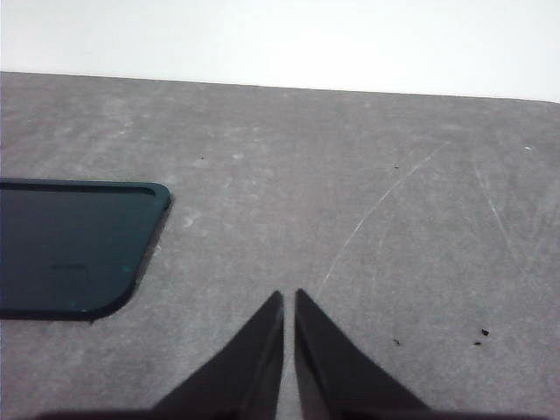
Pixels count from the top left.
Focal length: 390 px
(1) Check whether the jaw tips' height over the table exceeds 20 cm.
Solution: no
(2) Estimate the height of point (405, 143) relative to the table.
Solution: about 0.0 cm
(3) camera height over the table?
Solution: about 21.0 cm
